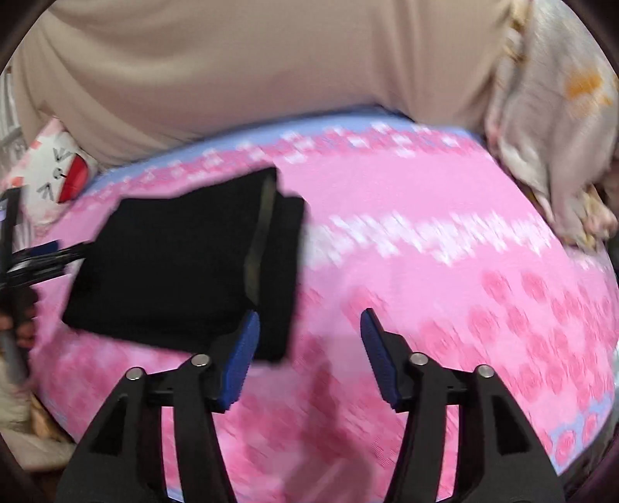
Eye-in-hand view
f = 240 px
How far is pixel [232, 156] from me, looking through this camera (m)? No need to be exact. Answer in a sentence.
Seen from the camera, pixel [232, 156] lies at a depth of 0.44 m.
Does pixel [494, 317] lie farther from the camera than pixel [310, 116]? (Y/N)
N
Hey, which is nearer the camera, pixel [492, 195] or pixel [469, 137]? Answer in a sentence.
Comparing pixel [492, 195] and pixel [469, 137], the smaller distance from the camera belongs to pixel [492, 195].
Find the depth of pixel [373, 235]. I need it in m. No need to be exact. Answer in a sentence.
Along the camera's viewing axis, pixel [373, 235] is 0.23 m out.
